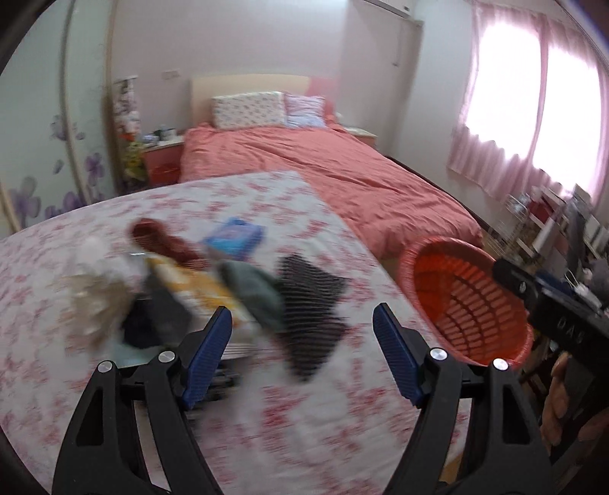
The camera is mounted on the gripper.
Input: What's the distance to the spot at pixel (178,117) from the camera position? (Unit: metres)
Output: 1.8m
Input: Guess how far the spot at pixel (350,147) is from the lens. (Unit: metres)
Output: 1.7m
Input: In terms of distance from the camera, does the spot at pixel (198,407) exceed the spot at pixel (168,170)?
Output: nope
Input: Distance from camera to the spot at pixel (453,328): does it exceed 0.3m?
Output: yep
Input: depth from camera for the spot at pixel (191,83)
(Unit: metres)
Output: 1.6m
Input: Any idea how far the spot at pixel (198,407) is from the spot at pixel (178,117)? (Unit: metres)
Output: 2.5m
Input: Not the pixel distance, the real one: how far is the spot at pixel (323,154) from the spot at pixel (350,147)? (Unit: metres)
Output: 0.3m
